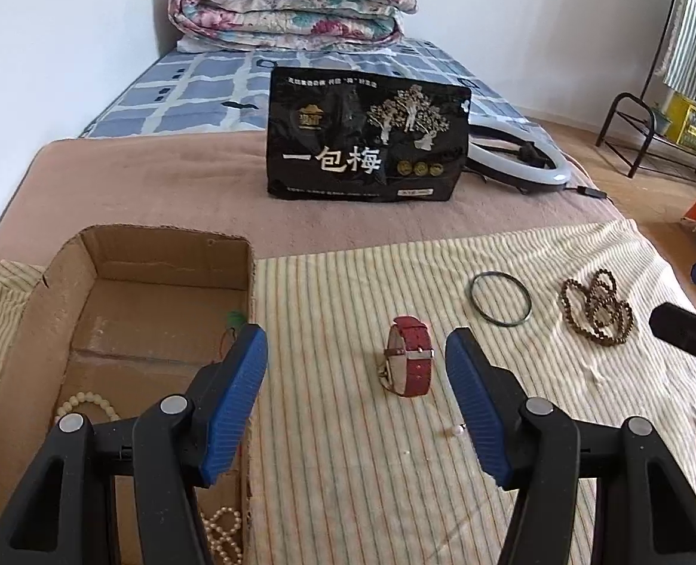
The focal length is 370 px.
### What depth does the camera see the red watch at pixel (409, 361) at? Measure in centimetres. Round it.
Somewhere near 24 cm.

### depth from camera for the cardboard box at pixel (52, 316)
Measure in centimetres. Round it.
I'd say 22 cm.

### Where along the depth axis is the folded quilt at pixel (291, 0), counting from the camera? Measure in centimetres. Round it.
It's 82 cm away.

### Which of the spot at (380, 18) and the black snack bag at pixel (365, 138) is at the front, depth-wise?
That's the black snack bag at pixel (365, 138).

### Range to the spot at (488, 34)? Measure in centimetres. Round it.
The depth is 134 cm.

### Tell me how far into the scene the spot at (411, 262) sits, measured from the camera. Measure in centimetres. Round it.
That's 37 cm.

### Who is nearer to the camera, the spot at (556, 427) or the spot at (589, 40)?
It's the spot at (556, 427).

